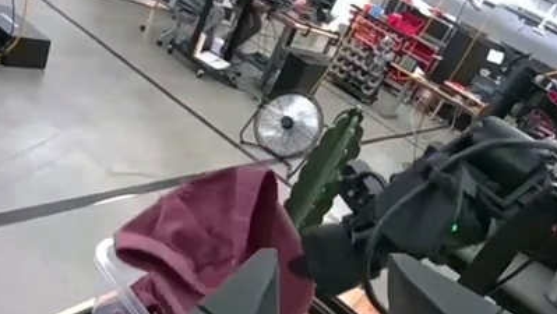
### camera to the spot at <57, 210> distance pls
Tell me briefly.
The spot at <57, 210> is at a depth of 222 cm.

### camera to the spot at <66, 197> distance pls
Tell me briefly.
The spot at <66, 197> is at a depth of 233 cm.

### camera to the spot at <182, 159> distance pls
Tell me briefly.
The spot at <182, 159> is at a depth of 323 cm.

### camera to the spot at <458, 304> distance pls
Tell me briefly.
The spot at <458, 304> is at a depth of 7 cm.

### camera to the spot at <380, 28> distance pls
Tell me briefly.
The spot at <380, 28> is at a depth of 503 cm.

